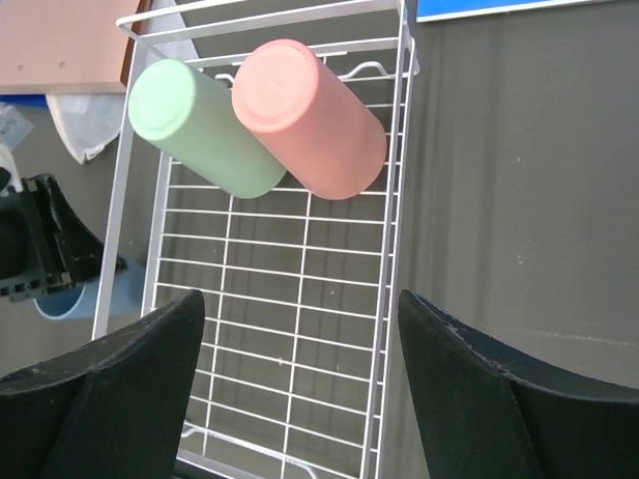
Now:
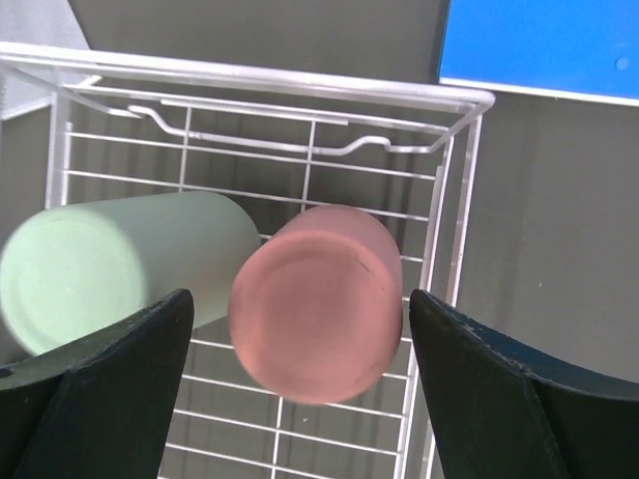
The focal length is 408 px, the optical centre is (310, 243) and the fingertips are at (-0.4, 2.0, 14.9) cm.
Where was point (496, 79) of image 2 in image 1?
[459, 7]
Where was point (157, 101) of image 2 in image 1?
[230, 64]
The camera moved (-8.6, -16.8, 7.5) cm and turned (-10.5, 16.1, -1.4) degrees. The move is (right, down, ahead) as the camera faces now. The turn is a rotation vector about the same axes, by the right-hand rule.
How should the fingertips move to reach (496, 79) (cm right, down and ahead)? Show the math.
Match in image 1: (459, 7)
Lens distortion: small
With the camera's turn undone = (459, 7) rotated by (10.5, -16.1, 1.4) degrees = (356, -82)
Parallax in y = -82 − 79 = -161 px
Pixels from centre = -82 − 243 = -325 px
Depth = (focal length × move down − pixels from centre × move ahead) / parallax = (408 × (-16.8) − (-325) × 7.5) / (-161) = (-6854.4 − (-2437.5)) / (-161) = -4416.9 / (-161) = 27.4 cm
Right of the camera ≈ 12.7 cm
Down from the camera ≈ -11.2 cm
From the fingertips = (right, down, depth) − fingertips = (12.7, -11.2, 27.4) − (-0.4, 2.0, 14.9) = (13.1, -13.2, 12.5) cm
Between the fingers? no
